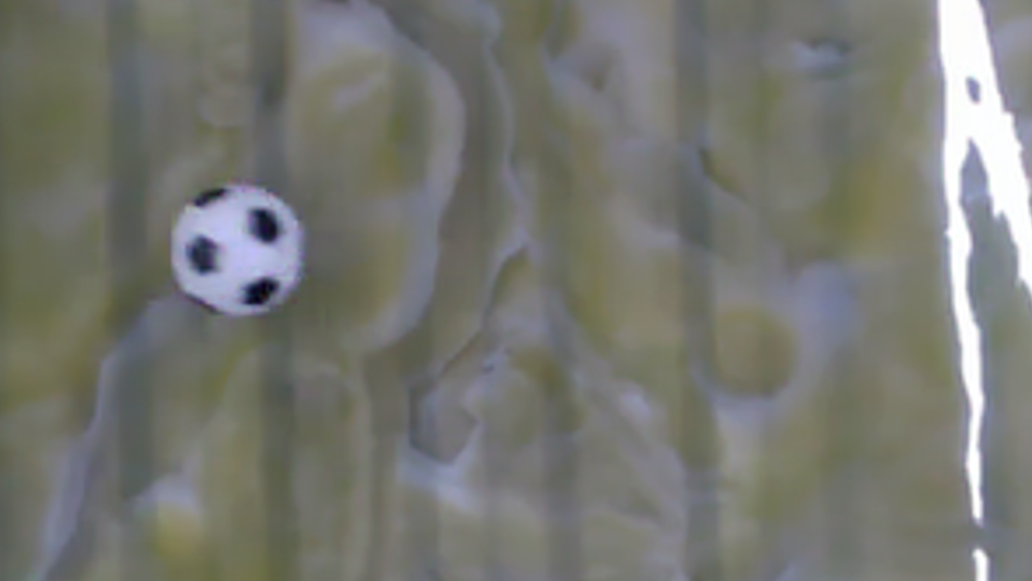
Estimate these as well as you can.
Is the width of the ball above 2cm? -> Yes.
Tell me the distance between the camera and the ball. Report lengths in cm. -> 41.7cm.
